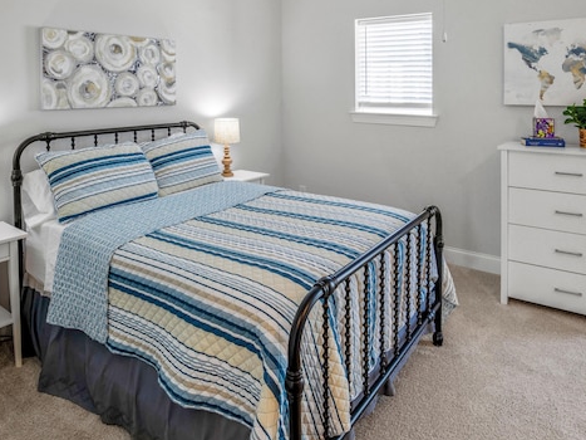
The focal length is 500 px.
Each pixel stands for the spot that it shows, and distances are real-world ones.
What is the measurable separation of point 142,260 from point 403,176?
2.65 m

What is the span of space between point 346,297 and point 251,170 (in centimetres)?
290

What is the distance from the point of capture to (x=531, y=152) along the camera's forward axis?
10.2ft

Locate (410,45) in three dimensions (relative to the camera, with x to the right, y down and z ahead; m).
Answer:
(0.96, -1.41, 4.02)

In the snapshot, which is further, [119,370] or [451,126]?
[451,126]

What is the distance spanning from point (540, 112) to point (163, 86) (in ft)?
8.56

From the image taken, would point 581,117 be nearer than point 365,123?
Yes

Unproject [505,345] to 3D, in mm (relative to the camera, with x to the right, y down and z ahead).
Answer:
(1191, 699, 2843)

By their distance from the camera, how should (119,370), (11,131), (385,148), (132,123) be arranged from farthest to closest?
(385,148), (132,123), (11,131), (119,370)

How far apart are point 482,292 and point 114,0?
3203mm

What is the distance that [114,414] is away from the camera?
223 centimetres

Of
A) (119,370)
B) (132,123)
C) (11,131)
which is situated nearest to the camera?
(119,370)

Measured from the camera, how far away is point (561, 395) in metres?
2.38

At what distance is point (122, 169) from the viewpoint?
2.95m

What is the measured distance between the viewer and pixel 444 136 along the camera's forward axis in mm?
3928

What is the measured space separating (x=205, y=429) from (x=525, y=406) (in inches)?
56.9

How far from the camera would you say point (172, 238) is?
7.73 ft

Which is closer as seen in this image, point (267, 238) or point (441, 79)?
point (267, 238)

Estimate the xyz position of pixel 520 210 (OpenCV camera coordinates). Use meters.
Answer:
(1.45, -0.06, 3.21)

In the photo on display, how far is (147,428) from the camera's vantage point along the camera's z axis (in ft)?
6.76

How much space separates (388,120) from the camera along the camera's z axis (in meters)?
4.19

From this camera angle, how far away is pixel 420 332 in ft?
8.59

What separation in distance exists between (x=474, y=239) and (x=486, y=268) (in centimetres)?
24
